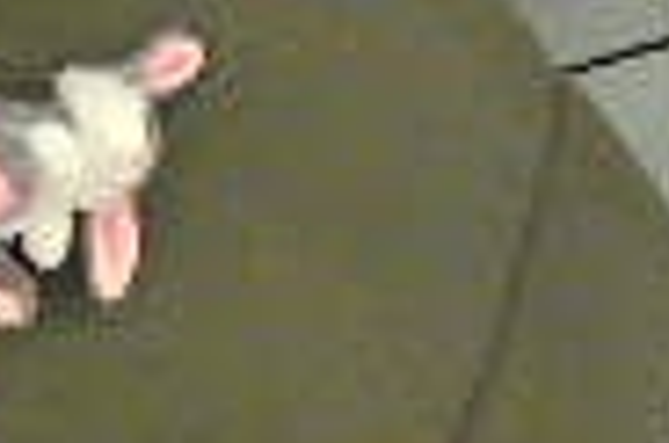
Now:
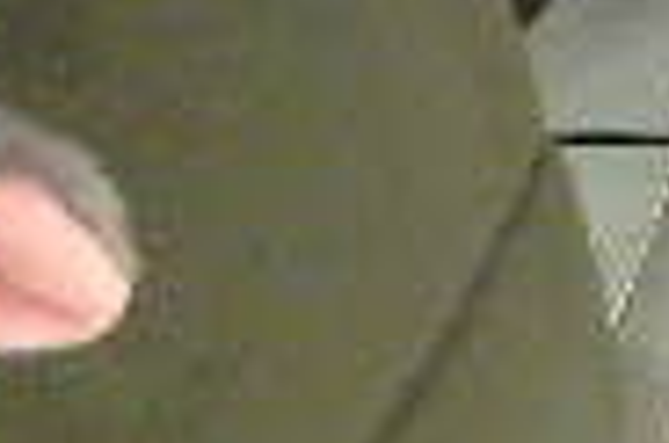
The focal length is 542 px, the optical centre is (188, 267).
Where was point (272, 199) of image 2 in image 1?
[404, 182]
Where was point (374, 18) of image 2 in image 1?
[425, 55]
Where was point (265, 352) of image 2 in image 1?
[424, 267]
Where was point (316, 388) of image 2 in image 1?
[457, 281]
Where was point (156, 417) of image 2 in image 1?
[380, 316]
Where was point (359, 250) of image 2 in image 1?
[458, 194]
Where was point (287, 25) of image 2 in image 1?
[382, 83]
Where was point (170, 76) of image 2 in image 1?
[337, 135]
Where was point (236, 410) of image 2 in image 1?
[418, 303]
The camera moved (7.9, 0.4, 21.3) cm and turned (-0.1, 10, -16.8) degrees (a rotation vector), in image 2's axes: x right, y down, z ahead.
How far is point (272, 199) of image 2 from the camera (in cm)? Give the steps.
Same point in image 1: (404, 182)
Lens distortion: too large to triangulate
Estimated depth ≈ 26.3 cm
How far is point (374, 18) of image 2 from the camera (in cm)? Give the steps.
Same point in image 1: (425, 55)
Lens distortion: too large to triangulate
Estimated depth ≈ 28.6 cm
